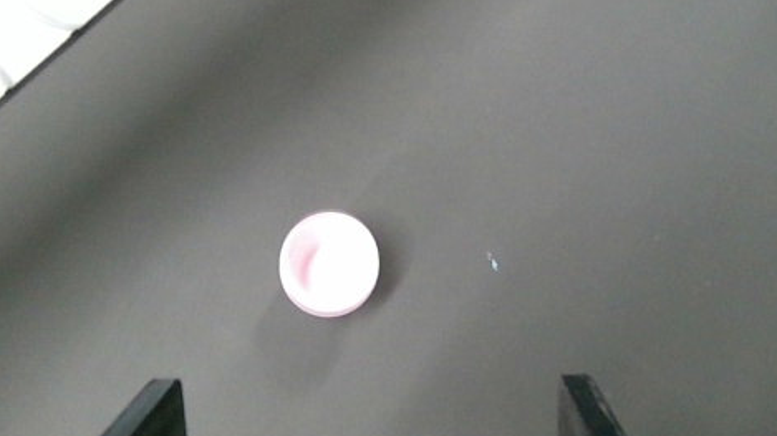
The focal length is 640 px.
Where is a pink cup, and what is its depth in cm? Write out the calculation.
Pixel: (330, 264)
Endpoints: (329, 211), (329, 317)
Apparent size = 317 - 211 = 106 px
True size ~ 8.1 cm
Depth = focal length * true size / apparent size = 640 * 8.1 / 106 = 48.9 cm
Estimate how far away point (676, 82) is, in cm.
66.3
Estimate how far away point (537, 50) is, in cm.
65.2
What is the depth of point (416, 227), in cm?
59.1
